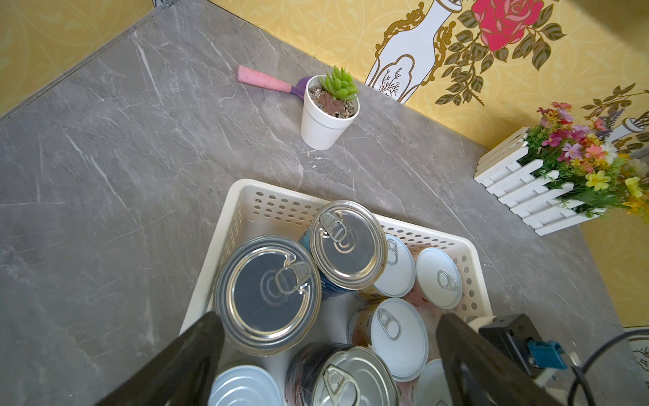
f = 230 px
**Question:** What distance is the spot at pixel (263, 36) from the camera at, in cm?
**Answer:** 51.2 centimetres.

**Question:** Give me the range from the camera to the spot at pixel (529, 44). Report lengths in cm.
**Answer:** 46.8 centimetres.

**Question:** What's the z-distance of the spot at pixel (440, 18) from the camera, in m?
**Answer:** 0.464 metres.

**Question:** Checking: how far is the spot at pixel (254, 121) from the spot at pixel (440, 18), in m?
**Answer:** 0.428 metres.

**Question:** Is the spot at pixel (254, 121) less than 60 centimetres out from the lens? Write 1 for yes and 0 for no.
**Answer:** 1

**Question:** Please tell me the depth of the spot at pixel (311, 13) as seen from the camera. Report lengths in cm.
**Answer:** 49.8 centimetres.

